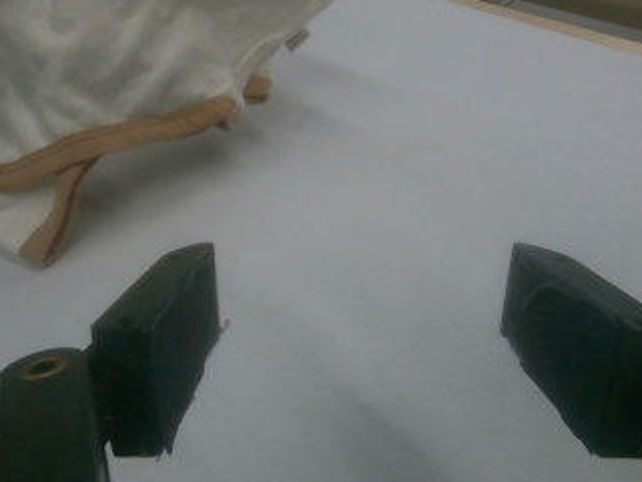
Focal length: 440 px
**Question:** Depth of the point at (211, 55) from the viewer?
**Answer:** 201 millimeters

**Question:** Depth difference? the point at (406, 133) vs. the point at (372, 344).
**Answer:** 102 millimeters

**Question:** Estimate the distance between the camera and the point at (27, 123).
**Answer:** 183 millimeters

